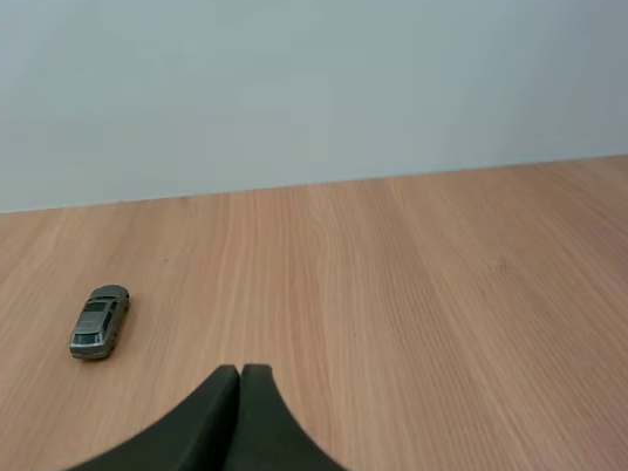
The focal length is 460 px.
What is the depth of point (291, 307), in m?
0.323
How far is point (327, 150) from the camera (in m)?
0.460
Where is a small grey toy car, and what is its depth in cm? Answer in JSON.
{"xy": [94, 340], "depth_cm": 29.0}
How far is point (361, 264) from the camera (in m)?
0.356
